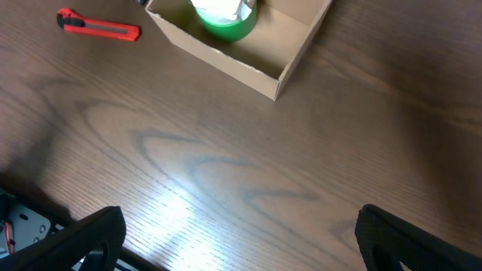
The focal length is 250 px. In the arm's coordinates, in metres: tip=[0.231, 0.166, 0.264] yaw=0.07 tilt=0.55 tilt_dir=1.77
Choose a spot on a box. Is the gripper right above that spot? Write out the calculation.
Box: pixel (258, 59)
Where the gripper would land: (254, 178)
Error right in the picture: about 0.008 m
Error up in the picture: about 0.182 m
Picture right, in the arm's axes = (cos(yaw), sin(yaw)) = (cos(0.07), sin(0.07)) = (0.998, 0.070)
Picture up, in the arm's axes = (-sin(yaw), cos(yaw)) = (-0.070, 0.998)
Move = error right * picture right + error up * picture up = 0.008 * (0.998, 0.070) + 0.182 * (-0.070, 0.998) = (-0.005, 0.182) m
Goal = tip + move = (0.231, 0.166) + (-0.005, 0.182) = (0.226, 0.348) m
Distance to move = sqrt((-0.005)^2 + 0.182^2) = 0.182 m
Lined up (within 0.02 m)? 0.182 >= 0.02, so no
